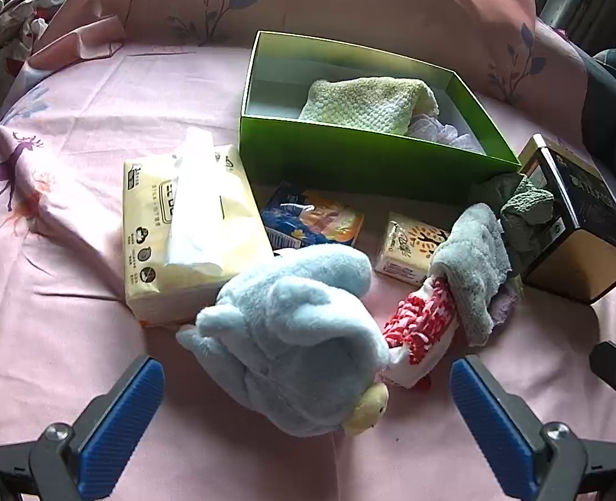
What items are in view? There is an open green box with cloths, a tissue pack, a light blue plush toy, small packets, some bunched cloths and a dark box on a pink sheet.
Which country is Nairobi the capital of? Kenya
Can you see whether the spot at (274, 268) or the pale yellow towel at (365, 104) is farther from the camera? The pale yellow towel at (365, 104)
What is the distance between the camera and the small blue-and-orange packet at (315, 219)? About 25.2 centimeters
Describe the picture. A gripper with blue pads hovers over a pink sheet where a plush toy, a tissue pack, small packets, cloths and boxes are gathered.
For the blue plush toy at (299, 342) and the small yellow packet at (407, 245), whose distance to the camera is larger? The small yellow packet
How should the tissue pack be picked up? Grip it gently by its sides so the soft pack isn't crushed and the tissue sticking out isn't torn.
